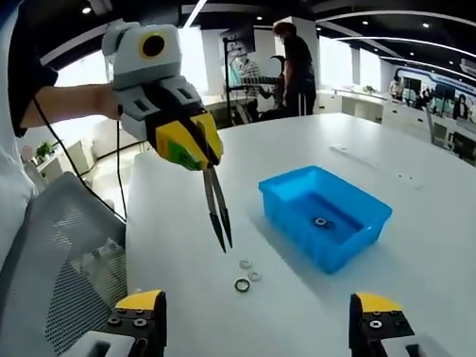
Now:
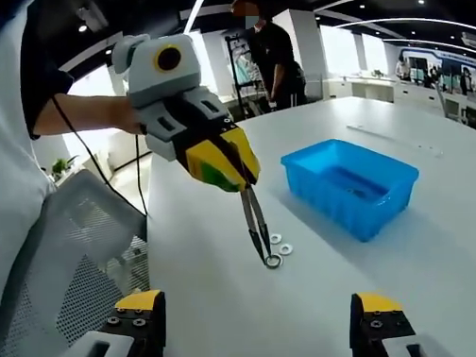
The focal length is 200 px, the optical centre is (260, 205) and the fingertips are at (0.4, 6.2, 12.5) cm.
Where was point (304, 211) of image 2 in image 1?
[276, 238]
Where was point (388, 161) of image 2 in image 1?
[363, 195]
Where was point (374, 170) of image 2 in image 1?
[349, 202]
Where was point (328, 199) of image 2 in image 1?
[299, 230]
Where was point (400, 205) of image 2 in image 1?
[369, 240]
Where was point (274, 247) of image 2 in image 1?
[244, 270]
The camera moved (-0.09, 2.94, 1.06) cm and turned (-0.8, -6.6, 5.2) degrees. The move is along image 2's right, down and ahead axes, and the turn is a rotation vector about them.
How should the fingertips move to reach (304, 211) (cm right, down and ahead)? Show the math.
Same point in image 1: (276, 238)
Lens distortion: small
Corrected for the turn = (276, 238) rotated by (0.8, 6.6, -5.2) degrees = (302, 233)
Disparity in y = 233 - 211 = 22 px
Pixels from centre = 233 - 205 = 28 px
Depth = (focal length · move down - pixels from centre · move ahead) / disparity = (200 · 2.94 - 28 · 1.06) / 22 = (588 - 29.68) / 22 = 558.32 / 22 = 25.4 cm
Right of the camera = (x - centre x) · depth / focal length = (304 - 260) · 25.4 / 200 = 5.6 cm
Down from the camera = (y - centre y) · depth / focal length = (211 - 205) · 25.4 / 200 = 0.8 cm
From the fingertips = (right, down, depth) - fingertips = (5.6, 0.8, 25.4) - (0.4, 6.2, 12.5) = (5.2, -5.4, 12.9) cm
Is that point where the fingertips would close? no
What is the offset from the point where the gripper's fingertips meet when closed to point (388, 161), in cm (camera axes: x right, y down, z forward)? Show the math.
Same point in image 1: (363, 195)
Lens distortion: too large to triangulate
Depth ≈ 23.3 cm
Right of the camera ≈ 18.0 cm
Down from the camera ≈ -6.2 cm
From the fingertips = (right, down, depth) - fingertips = (18.0, -6.2, 23.3) - (0.4, 6.2, 12.5) = (17.6, -12.4, 10.8) cm
Is that point where the fingertips would close? no
